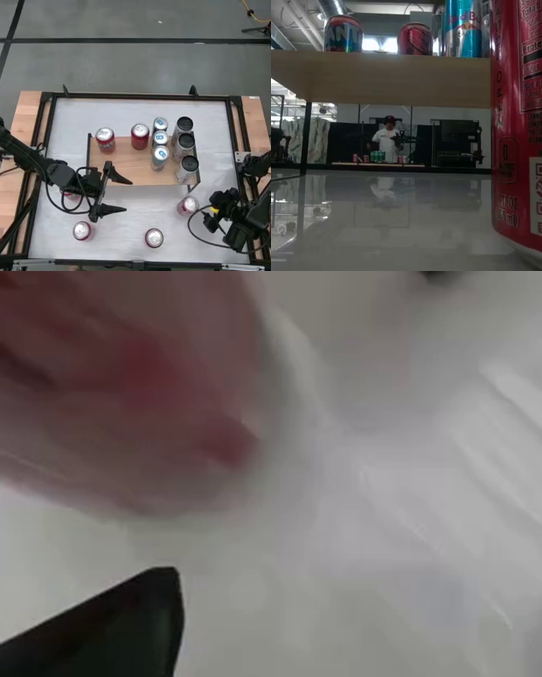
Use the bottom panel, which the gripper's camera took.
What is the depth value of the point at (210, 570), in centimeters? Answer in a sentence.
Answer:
The camera is separated from the point at (210, 570) by 15.9 centimeters.
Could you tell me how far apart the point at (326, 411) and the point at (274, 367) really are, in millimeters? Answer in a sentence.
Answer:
The distance separating the point at (326, 411) and the point at (274, 367) is roughly 17 millimeters.
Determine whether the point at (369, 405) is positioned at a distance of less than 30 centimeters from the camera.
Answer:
yes
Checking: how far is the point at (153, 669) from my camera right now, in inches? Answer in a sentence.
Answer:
The camera sees the point at (153, 669) at a depth of 3.7 inches.
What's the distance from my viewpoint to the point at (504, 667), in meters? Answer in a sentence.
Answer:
The distance from the camera to the point at (504, 667) is 0.141 meters.
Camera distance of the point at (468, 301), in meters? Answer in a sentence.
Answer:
The range from the camera to the point at (468, 301) is 0.161 meters.
